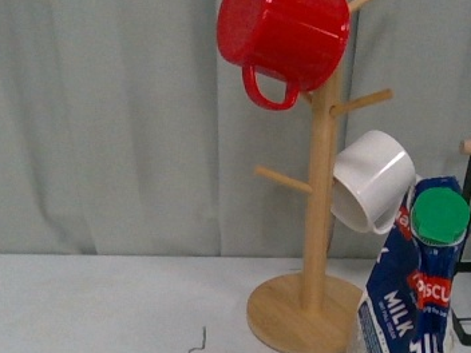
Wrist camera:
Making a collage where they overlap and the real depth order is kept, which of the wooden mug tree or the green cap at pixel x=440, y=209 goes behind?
the wooden mug tree
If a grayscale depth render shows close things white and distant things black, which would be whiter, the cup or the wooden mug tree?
the cup
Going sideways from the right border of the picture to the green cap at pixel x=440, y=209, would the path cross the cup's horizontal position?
no
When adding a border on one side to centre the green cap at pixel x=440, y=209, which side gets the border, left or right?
right
